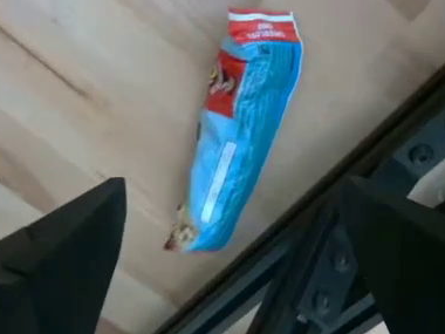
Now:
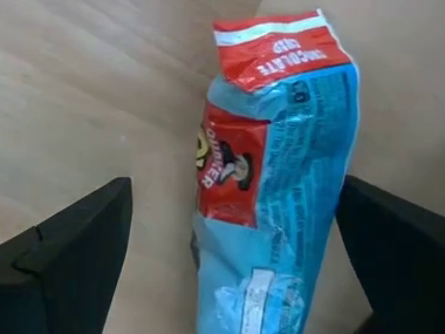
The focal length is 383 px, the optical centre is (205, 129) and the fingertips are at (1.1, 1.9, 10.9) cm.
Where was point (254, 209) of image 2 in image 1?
[232, 106]
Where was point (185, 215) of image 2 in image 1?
[196, 114]
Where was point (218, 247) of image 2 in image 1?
[210, 127]
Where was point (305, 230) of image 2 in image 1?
[257, 124]
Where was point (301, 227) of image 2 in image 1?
[255, 123]
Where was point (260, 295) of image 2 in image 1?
[229, 156]
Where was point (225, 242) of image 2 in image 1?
[215, 123]
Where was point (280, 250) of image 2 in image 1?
[243, 133]
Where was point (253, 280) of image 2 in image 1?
[225, 147]
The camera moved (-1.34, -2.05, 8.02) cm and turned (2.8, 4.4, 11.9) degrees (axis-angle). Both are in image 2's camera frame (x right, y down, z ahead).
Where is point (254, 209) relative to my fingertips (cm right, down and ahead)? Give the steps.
Match in image 1: (232, 106)
Lens distortion: small
Corrected for the turn = (232, 106) rotated by (-2.8, -4.4, -11.9) degrees = (199, 123)
Disparity in y = 123 - 209 = -86 px
Pixels from centre = 123 - 129 = -6 px
Depth = (focal length × move down - pixels from centre × move ahead) / disparity = (383 × (-2.05) - (-6) × 8.02) / (-86) = (-785.15 - (-48.12)) / (-86) = -737.03 / (-86) = 8.6 cm
Right of the camera = (x - centre x) × depth / focal length = (254 - 205) × 8.6 / 383 = 1.1 cm
Down from the camera = (y - centre y) × depth / focal length = (209 - 129) × 8.6 / 383 = 1.8 cm
Offset = (right, down, depth) - fingertips = (1.1, 1.8, 8.6) - (1.1, 1.9, 10.9) = (0.0, -0.1, -2.3) cm
Is that point where the fingertips would close? yes
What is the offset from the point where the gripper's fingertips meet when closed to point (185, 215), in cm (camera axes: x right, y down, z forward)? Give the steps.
Match in image 1: (196, 114)
Lens distortion: small
Corrected for the turn = (196, 114) rotated by (-2.8, -4.4, -11.9) degrees = (166, 138)
Disparity in y = 138 - 215 = -77 px
Pixels from centre = 138 - 129 = 9 px
Depth = (focal length × move down - pixels from centre × move ahead) / disparity = (383 × (-2.05) - 9 × 8.02) / (-77) = (-785.15 - 72.18) / (-77) = -857.33 / (-77) = 11.1 cm
Right of the camera = (x - centre x) × depth / focal length = (185 - 205) × 11.1 / 383 = -0.6 cm
Down from the camera = (y - centre y) × depth / focal length = (215 - 129) × 11.1 / 383 = 2.5 cm
Offset = (right, down, depth) - fingertips = (-0.6, 2.5, 11.1) - (1.1, 1.9, 10.9) = (-1.7, 0.6, 0.2) cm
Is that point where the fingertips would close? yes
